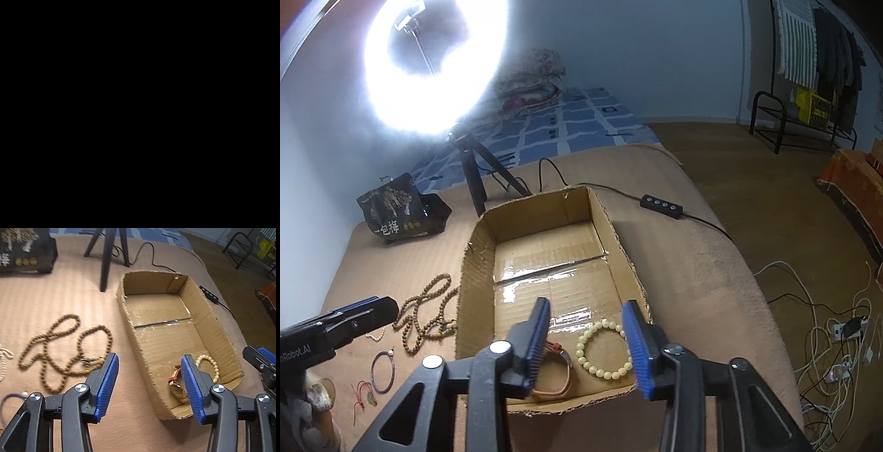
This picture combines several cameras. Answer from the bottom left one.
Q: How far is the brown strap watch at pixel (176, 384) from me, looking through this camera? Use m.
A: 0.246
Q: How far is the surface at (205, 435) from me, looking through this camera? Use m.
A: 0.241
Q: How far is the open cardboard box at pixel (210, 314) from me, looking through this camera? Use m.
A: 0.305
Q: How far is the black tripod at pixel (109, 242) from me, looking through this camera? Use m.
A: 0.265
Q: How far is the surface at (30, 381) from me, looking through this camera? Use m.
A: 0.205
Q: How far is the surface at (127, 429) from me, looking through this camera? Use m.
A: 0.219
